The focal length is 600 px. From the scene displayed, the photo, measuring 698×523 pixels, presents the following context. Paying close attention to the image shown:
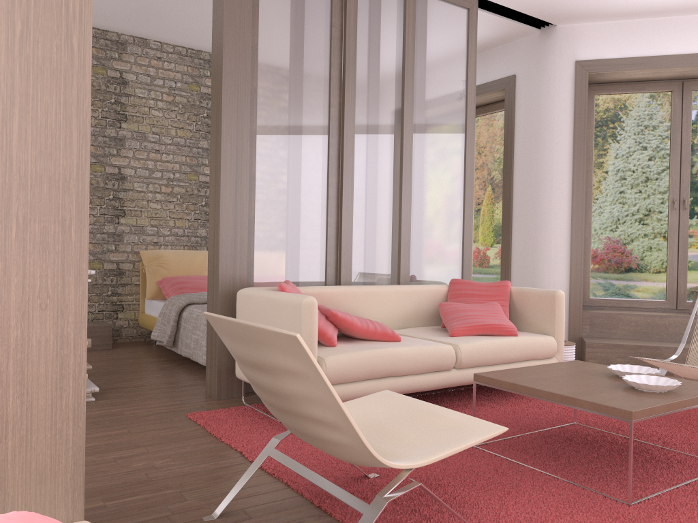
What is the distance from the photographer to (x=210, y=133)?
4099 millimetres

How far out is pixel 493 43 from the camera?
6.39 metres

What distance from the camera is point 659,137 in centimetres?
594

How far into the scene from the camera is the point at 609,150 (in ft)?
19.9

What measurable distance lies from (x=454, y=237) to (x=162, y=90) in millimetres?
3638

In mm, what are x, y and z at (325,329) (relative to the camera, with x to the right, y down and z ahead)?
(-137, 396, 3532)

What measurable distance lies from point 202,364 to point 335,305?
130 cm

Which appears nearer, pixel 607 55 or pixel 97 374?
pixel 97 374

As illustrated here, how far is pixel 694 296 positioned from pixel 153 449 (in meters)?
5.07

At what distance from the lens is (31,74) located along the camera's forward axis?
93cm

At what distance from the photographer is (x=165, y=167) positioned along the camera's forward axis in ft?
21.6

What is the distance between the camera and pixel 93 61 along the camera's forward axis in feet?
20.2

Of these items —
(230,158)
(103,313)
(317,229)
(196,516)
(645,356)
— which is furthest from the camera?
(103,313)

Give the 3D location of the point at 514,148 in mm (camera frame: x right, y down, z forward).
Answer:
(1718, -1168, 6258)

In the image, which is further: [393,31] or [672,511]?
[393,31]

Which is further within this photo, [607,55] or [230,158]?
[607,55]

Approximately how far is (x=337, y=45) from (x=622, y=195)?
333 centimetres

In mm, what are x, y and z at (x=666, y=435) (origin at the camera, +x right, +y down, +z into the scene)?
(1751, 959, 3328)

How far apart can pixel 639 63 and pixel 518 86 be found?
3.72 feet

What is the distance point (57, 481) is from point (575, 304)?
549cm

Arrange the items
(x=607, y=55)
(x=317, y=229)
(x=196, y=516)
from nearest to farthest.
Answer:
1. (x=196, y=516)
2. (x=317, y=229)
3. (x=607, y=55)

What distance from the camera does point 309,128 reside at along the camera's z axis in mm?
4454

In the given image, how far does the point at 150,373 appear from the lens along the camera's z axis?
4796 mm
